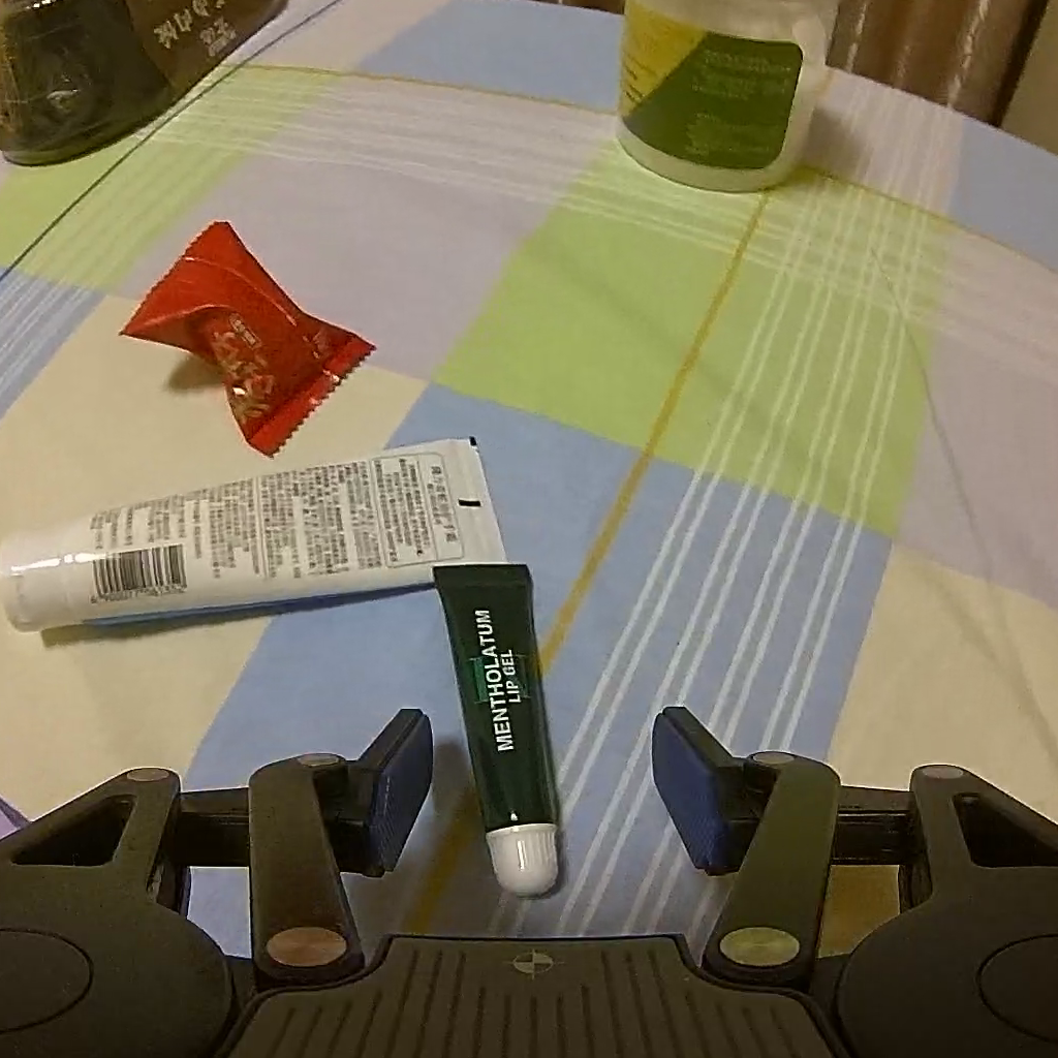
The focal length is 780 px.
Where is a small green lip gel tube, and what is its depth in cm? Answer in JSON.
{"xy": [503, 707], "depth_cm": 17.4}
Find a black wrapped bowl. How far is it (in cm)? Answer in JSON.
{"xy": [123, 45], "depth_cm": 28.2}
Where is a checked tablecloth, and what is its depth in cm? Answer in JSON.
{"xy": [741, 442], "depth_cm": 21.8}
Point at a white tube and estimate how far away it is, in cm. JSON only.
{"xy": [255, 548], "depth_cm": 18.7}
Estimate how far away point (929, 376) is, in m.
0.23
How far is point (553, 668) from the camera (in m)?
0.19
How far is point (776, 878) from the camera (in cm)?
6.8
